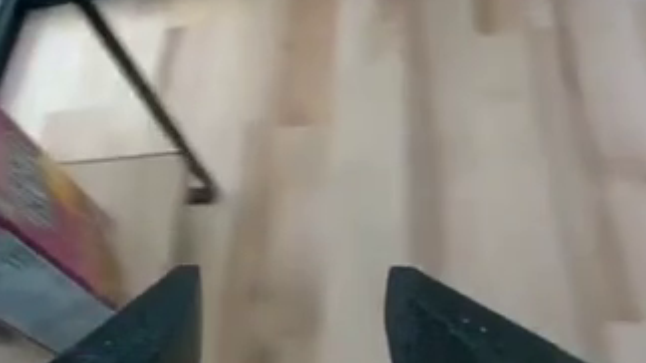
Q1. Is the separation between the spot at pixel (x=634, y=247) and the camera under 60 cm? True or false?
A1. true

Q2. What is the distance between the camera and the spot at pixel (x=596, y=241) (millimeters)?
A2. 334 mm

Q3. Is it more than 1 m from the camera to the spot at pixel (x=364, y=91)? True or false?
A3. false

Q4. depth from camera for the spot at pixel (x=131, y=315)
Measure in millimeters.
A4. 82 mm

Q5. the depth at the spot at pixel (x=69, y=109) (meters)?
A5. 0.46 m

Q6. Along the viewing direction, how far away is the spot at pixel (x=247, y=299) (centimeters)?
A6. 35 cm

